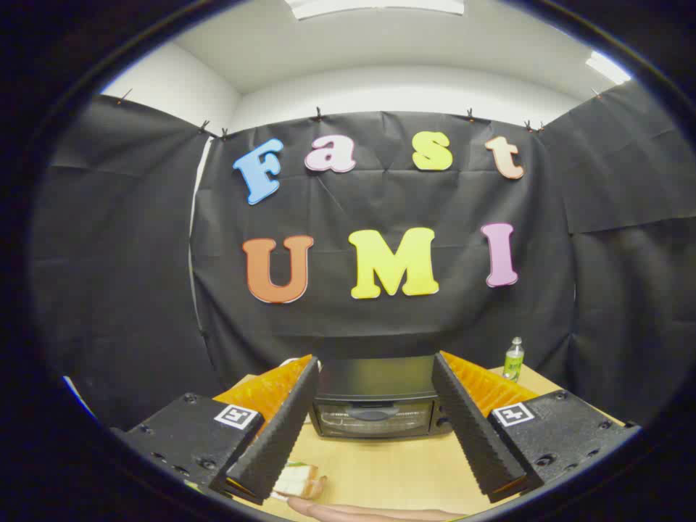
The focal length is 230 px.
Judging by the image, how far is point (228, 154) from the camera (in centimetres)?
99.9

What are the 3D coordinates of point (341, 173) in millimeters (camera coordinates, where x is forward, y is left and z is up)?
(913, 34, 416)

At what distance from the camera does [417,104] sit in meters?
0.897

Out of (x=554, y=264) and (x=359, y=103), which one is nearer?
(x=554, y=264)

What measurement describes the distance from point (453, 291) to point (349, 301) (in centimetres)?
40.1

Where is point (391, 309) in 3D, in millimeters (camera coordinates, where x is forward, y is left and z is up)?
(851, -159, -208)

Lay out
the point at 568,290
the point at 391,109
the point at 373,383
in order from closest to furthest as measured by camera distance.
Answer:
1. the point at 373,383
2. the point at 568,290
3. the point at 391,109

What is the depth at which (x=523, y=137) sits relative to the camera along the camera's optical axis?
0.805m

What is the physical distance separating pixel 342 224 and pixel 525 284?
822 mm

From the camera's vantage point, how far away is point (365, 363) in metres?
0.623

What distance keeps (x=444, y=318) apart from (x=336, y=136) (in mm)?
1012

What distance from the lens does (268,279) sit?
35.82 inches

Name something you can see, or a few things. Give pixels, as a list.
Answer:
- wooden table (385,467)

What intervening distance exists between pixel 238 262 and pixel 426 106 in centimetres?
125.0

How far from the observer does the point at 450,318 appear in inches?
31.69

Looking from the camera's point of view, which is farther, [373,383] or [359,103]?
[359,103]

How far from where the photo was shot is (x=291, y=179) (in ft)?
3.082

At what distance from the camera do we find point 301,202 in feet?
3.027
